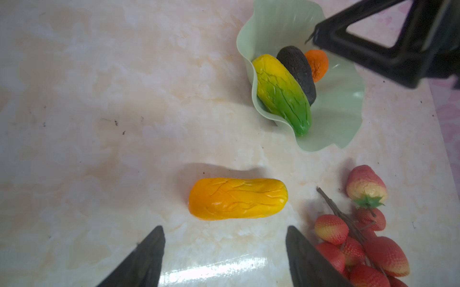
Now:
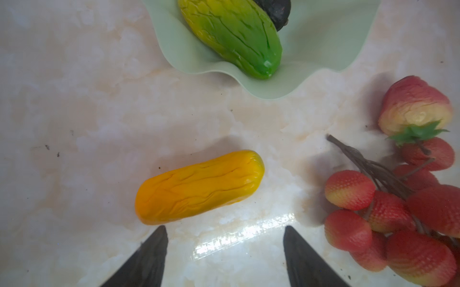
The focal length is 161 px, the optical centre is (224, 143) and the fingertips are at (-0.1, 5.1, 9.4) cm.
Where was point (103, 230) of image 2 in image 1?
[141, 213]
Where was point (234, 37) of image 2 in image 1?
[287, 105]
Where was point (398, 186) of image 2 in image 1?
[358, 234]
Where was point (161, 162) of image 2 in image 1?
[206, 168]
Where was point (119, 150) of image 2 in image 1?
[175, 148]
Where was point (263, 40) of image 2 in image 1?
[304, 114]
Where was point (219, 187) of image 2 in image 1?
[259, 200]
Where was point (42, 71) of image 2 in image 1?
[133, 62]
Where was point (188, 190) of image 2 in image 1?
[239, 196]
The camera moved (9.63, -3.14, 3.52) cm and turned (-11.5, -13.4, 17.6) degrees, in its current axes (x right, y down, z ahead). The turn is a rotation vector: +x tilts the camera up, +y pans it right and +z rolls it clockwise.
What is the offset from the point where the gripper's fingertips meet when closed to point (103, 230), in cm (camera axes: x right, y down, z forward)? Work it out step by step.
Same point in image 1: (141, 213)
Lens distortion: small
With the camera's turn undone = (141, 213) rotated by (11.5, 13.4, -17.6) degrees = (204, 187)
Parallax in x = 204 - 103 = 101 px
Pixels from centre = 204 - 224 = -20 px
Depth = (focal length * move right - pixels from centre * move ahead) / parallax = (161 * 9.63 - (-20) * 3.52) / 101 = (1550.43 - (-70.4)) / 101 = 1620.83 / 101 = 16.0 cm
Right of the camera ≈ -12.0 cm
Down from the camera ≈ 8.1 cm
Offset = (right, down, depth) - fingertips = (-12.0, 8.1, 16.0) - (-0.1, 5.1, 9.4) = (-11.9, 3.0, 6.6) cm
Is that point where the fingertips would close? no
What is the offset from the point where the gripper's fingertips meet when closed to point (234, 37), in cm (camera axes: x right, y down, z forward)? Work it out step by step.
Same point in image 1: (287, 105)
Lens distortion: small
With the camera's turn undone = (287, 105) rotated by (11.5, 13.4, -17.6) degrees = (319, 33)
Parallax in x = 319 - 234 = 85 px
Pixels from centre = 319 - 224 = 95 px
Depth = (focal length * move right - pixels from centre * move ahead) / parallax = (161 * 9.63 - 95 * 3.52) / 85 = (1550.43 - 334.4) / 85 = 1216.03 / 85 = 14.3 cm
Right of the camera ≈ 0.9 cm
Down from the camera ≈ -8.7 cm
Offset = (right, down, depth) - fingertips = (0.9, -8.7, 14.3) - (-0.1, 5.1, 9.4) = (1.0, -13.8, 4.9) cm
Is that point where the fingertips would close? no
